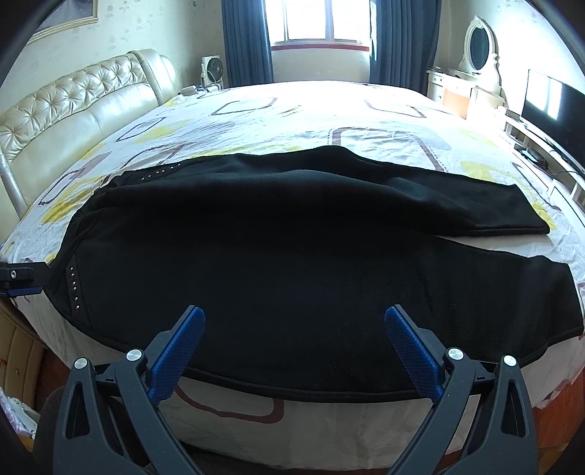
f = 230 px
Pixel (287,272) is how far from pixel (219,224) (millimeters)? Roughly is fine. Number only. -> 96
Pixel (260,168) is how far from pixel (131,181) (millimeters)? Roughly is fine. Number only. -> 269
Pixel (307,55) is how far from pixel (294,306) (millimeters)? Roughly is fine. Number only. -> 3188
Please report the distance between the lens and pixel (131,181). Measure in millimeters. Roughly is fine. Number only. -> 336
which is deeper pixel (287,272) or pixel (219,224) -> pixel (219,224)
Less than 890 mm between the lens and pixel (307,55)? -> Nope
